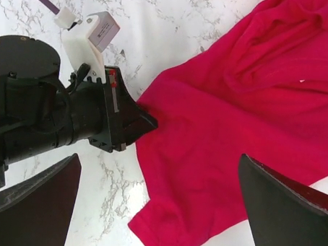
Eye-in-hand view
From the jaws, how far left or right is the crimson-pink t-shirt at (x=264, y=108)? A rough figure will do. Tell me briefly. Probably 139 millimetres right.
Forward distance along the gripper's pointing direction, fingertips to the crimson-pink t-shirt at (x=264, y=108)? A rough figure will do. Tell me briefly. It's 175 millimetres.
